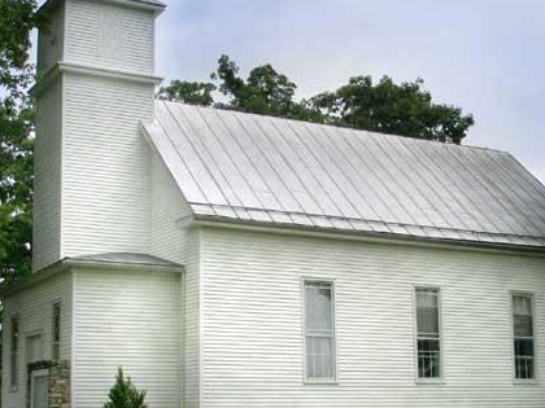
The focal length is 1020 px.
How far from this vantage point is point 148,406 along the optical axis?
2217 centimetres

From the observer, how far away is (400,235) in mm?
24522

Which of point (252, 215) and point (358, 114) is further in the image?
point (358, 114)

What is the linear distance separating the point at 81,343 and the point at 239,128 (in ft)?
26.0

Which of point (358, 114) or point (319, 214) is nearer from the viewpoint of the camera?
point (319, 214)

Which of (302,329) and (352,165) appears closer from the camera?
(302,329)

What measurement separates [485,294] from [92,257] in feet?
33.3

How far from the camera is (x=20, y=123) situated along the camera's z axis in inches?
1351

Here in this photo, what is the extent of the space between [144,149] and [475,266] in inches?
348

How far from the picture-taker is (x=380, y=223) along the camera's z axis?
2464 centimetres

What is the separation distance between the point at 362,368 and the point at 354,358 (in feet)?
1.08

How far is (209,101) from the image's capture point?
39605mm

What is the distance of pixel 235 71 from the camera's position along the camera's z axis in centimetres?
3974

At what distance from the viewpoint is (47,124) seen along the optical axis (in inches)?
1014

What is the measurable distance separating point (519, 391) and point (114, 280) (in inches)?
435

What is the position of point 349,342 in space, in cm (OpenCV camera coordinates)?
(180, 325, 2373)

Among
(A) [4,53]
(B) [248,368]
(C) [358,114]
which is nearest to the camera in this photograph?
(B) [248,368]

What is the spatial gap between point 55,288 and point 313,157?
25.3 ft

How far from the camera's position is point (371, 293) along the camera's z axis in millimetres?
24209

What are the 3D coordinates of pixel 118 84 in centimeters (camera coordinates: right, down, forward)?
(-372, -288, 2520)

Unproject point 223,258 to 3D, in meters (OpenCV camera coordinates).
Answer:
(-1.05, 1.19, 22.26)

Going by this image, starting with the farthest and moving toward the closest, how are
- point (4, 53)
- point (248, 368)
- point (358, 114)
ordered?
point (358, 114), point (4, 53), point (248, 368)

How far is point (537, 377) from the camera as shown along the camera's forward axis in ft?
87.1
